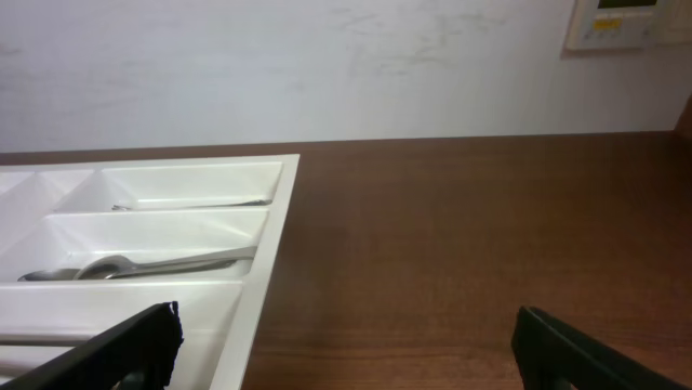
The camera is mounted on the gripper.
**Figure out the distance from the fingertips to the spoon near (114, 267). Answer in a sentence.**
The spoon near (114, 267) lies roughly 36.2 cm from the fingertips.

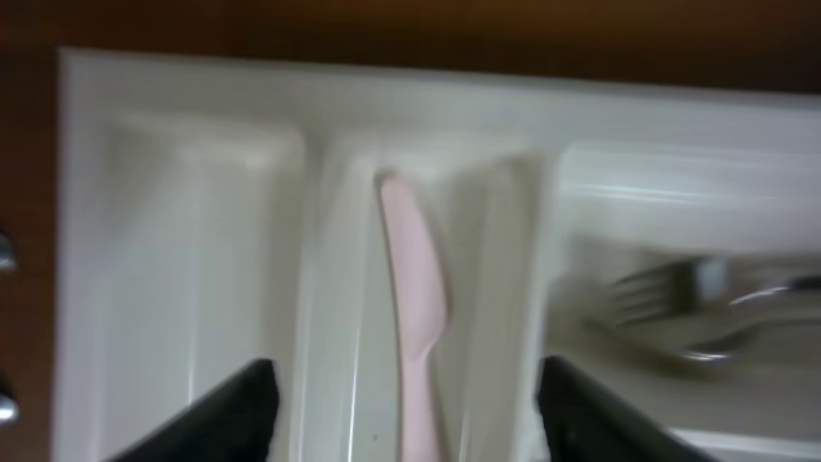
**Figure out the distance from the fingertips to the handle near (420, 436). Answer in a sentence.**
The handle near (420, 436) lies roughly 12.0 cm from the fingertips.

